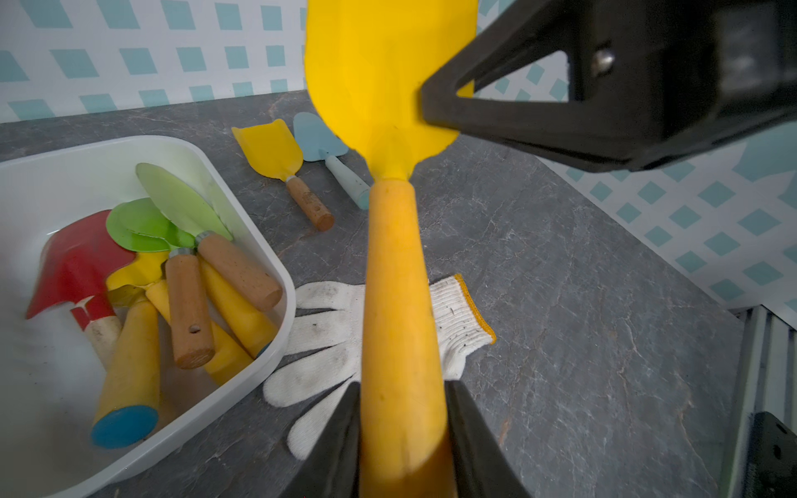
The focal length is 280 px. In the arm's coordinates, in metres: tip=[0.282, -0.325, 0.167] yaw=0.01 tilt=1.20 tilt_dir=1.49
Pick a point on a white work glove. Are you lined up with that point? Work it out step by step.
White work glove: at (328, 329)
Spot straight below the gripper: (402, 398)
Gap right in the picture ≈ -0.036 m
Gap up in the picture ≈ 0.083 m
Picture right, in the arm's axes = (cos(yaw), sin(yaw)) = (cos(0.01), sin(0.01)) = (1.000, 0.010)
Picture up, in the arm's axes = (-sin(yaw), cos(yaw)) = (-0.010, 1.000)
Move = gap right × picture right + gap up × picture up = -0.036 × (1.000, 0.010) + 0.083 × (-0.010, 1.000) = (-0.037, 0.083) m
Target = tip + move = (0.282, -0.325) + (-0.037, 0.083) = (0.245, -0.242) m
Distance to move = √((-0.037)² + 0.083²) = 0.091 m
Lined up (within 0.02 m)? 0.091 ≥ 0.02, so no
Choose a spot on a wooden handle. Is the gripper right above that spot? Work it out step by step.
Wooden handle: at (308, 201)
Spot straight below the gripper: (402, 398)
Gap right in the picture ≈ -0.079 m
Gap up in the picture ≈ 0.209 m
Picture right, in the arm's axes = (cos(yaw), sin(yaw)) = (cos(0.01), sin(0.01)) = (1.000, 0.010)
Picture up, in the arm's axes = (-sin(yaw), cos(yaw)) = (-0.010, 1.000)
Move = gap right × picture right + gap up × picture up = -0.079 × (1.000, 0.010) + 0.209 × (-0.010, 1.000) = (-0.081, 0.208) m
Target = tip + move = (0.282, -0.325) + (-0.081, 0.208) = (0.201, -0.117) m
Distance to move = √((-0.081)² + 0.208²) = 0.223 m
Lined up (within 0.02 m)? 0.223 ≥ 0.02, so no
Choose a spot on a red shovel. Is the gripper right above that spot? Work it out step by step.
Red shovel: at (81, 255)
Spot straight below the gripper: (402, 398)
Gap right in the picture ≈ -0.227 m
Gap up in the picture ≈ 0.109 m
Picture right, in the arm's axes = (cos(yaw), sin(yaw)) = (cos(0.01), sin(0.01)) = (1.000, 0.010)
Picture up, in the arm's axes = (-sin(yaw), cos(yaw)) = (-0.010, 1.000)
Move = gap right × picture right + gap up × picture up = -0.227 × (1.000, 0.010) + 0.109 × (-0.010, 1.000) = (-0.228, 0.107) m
Target = tip + move = (0.282, -0.325) + (-0.228, 0.107) = (0.054, -0.218) m
Distance to move = √((-0.228)² + 0.107²) = 0.252 m
Lined up (within 0.02 m)? 0.252 ≥ 0.02, so no
